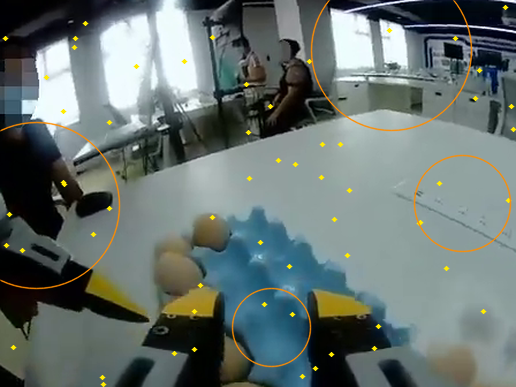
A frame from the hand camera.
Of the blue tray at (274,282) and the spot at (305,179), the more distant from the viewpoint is the spot at (305,179).
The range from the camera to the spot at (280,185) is 43 cm.
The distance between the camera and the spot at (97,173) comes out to 328 cm.
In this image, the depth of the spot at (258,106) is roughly 271 cm.
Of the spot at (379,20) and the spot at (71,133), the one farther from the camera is the spot at (379,20).
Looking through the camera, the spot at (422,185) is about 35 cm away.
